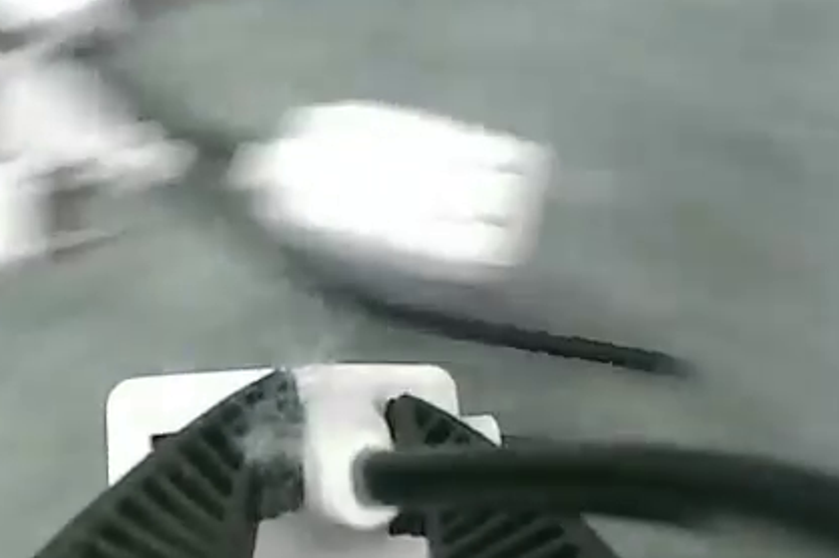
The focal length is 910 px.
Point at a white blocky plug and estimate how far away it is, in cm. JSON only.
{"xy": [424, 195], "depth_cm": 18.9}
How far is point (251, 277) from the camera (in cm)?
20.3
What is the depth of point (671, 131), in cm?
22.3
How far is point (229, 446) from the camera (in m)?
0.12
